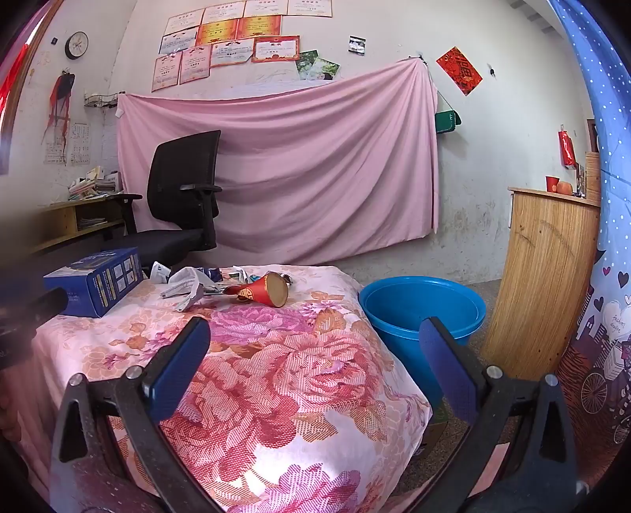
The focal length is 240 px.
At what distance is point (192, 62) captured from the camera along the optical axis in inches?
40.08

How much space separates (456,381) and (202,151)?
4.079 feet

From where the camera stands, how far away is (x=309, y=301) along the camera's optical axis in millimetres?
377

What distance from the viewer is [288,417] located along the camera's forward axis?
0.469 feet

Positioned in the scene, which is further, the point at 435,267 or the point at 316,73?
the point at 435,267

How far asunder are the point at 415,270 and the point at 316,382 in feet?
4.737

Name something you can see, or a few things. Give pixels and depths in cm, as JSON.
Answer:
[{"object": "blue bucket", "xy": [422, 311], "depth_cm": 55.8}, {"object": "red paper cup", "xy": [262, 294], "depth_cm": 33.3}]

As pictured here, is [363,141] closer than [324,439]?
No

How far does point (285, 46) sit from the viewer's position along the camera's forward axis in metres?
1.054

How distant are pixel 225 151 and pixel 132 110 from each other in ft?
2.334

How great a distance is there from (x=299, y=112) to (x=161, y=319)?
118.8 cm

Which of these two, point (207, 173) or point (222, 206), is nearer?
point (207, 173)

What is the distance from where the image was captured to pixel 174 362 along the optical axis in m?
0.069

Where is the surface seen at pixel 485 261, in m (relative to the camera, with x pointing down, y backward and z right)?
(0.081, -1.508, 1.334)

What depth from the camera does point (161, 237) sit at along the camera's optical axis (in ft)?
2.846

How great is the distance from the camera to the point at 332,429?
134mm

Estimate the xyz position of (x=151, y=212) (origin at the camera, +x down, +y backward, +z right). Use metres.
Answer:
(-0.211, -1.122, -0.892)

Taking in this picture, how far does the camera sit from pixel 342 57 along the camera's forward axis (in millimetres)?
1096
